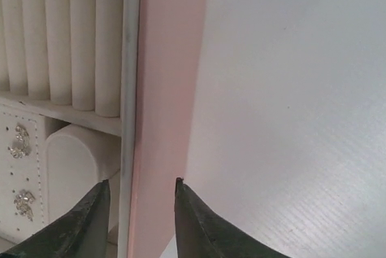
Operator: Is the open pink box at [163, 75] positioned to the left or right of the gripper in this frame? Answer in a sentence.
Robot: In this image, the open pink box at [163, 75] sits on the gripper's right.
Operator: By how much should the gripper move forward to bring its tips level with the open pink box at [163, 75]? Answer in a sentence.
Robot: Looking down the gripper's axis, the fingertips are behind the open pink box at [163, 75] by 4.6 centimetres.
